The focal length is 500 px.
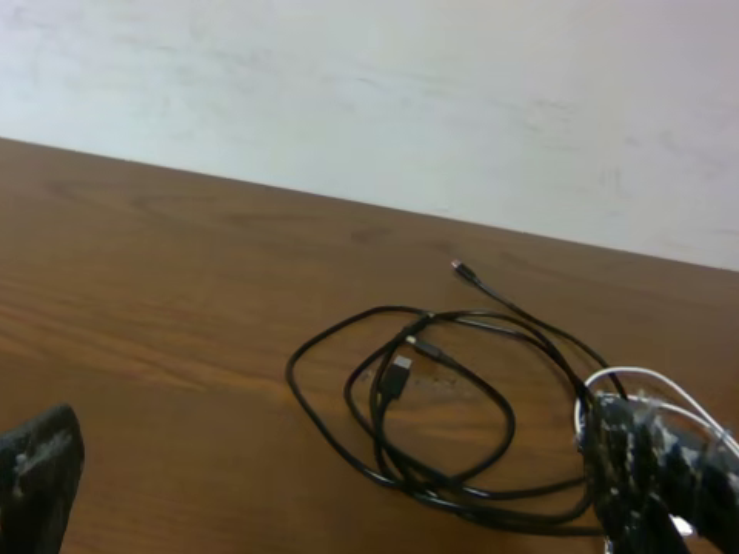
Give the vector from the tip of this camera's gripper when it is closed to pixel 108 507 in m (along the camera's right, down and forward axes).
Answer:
(-0.121, 0.081, 0.142)

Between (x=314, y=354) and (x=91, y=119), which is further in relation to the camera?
(x=91, y=119)

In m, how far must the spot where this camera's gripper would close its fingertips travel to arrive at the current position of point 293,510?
0.19

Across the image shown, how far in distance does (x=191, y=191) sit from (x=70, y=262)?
182 mm

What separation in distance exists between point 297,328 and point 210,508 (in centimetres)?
15.9

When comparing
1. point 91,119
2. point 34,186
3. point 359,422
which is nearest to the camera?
point 359,422

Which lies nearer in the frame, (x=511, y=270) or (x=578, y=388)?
(x=578, y=388)

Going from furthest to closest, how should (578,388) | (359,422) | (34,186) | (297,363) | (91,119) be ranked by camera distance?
(91,119)
(34,186)
(578,388)
(297,363)
(359,422)

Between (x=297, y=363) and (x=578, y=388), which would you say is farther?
(x=578, y=388)

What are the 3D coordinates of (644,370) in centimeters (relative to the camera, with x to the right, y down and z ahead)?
(22.5, 7.7, 43.2)

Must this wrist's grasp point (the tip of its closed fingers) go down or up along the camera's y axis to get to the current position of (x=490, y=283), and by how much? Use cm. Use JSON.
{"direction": "up", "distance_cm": 2.8}

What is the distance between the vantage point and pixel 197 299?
391 mm

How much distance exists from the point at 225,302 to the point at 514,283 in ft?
0.94

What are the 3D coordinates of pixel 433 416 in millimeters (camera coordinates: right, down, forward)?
(42, 92, 337)

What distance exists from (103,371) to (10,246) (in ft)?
0.60

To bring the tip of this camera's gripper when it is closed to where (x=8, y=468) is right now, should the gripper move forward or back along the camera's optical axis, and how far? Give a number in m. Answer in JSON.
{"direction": "back", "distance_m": 0.026}

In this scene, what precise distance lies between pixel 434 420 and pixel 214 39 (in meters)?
0.45

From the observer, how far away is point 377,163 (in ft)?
1.91

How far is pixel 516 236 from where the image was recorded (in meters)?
0.61

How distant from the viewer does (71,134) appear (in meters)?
0.57

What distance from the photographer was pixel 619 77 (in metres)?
0.53

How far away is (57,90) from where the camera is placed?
21.56 inches

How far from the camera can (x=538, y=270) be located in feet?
1.80

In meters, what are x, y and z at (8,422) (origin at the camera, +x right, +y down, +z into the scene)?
(-0.204, 0.082, 0.263)

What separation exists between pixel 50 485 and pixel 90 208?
0.47 meters

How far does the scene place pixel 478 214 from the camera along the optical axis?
0.61 meters

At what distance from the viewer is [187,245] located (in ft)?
1.49
